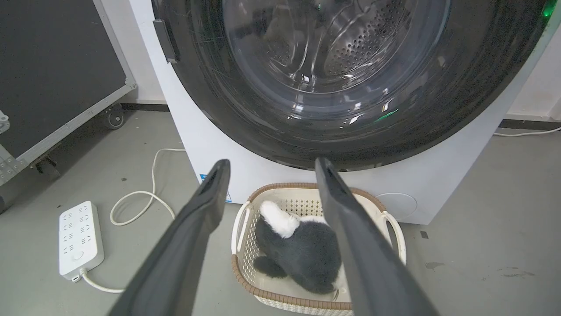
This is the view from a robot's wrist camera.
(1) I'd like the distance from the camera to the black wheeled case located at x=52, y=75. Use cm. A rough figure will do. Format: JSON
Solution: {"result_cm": 73}
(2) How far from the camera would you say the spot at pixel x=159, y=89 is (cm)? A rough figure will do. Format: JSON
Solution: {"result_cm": 107}
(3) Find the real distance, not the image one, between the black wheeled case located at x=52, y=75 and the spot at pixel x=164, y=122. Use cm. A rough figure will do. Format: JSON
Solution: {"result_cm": 44}
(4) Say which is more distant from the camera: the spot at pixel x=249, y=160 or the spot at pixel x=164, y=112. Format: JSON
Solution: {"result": "spot at pixel x=164, y=112"}
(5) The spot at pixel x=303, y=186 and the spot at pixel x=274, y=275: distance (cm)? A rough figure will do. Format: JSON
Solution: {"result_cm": 20}
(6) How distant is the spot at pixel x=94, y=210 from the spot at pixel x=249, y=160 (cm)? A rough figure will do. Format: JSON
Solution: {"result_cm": 56}
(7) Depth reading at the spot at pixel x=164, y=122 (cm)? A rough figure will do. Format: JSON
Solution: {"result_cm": 107}
